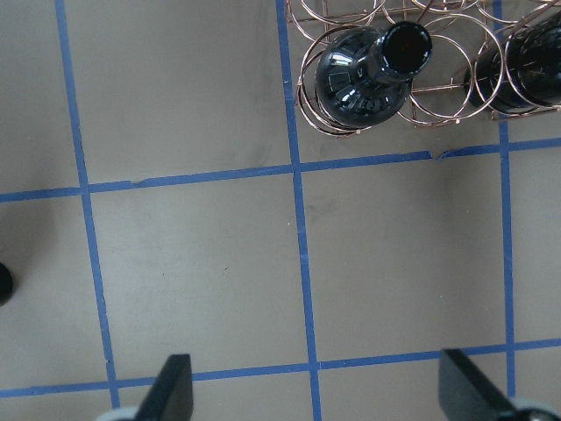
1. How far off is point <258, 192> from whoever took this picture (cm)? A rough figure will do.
47 cm
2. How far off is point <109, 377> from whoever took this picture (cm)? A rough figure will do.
49 cm
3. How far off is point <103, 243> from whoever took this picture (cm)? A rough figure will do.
47 cm
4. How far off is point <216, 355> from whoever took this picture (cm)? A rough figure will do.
49 cm
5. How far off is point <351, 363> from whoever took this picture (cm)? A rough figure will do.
49 cm
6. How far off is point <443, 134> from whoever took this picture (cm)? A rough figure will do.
46 cm
